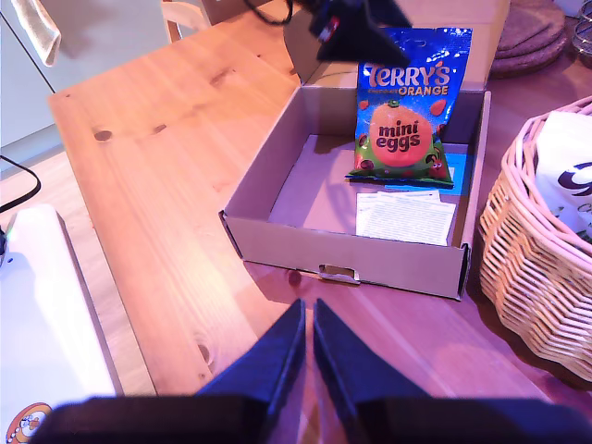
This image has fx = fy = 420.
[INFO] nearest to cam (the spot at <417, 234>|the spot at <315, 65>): the spot at <417, 234>
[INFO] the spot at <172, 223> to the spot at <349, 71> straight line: 27 cm
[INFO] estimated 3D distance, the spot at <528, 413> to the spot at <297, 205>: 39 cm
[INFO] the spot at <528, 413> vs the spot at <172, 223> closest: the spot at <528, 413>
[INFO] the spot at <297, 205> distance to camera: 44 cm
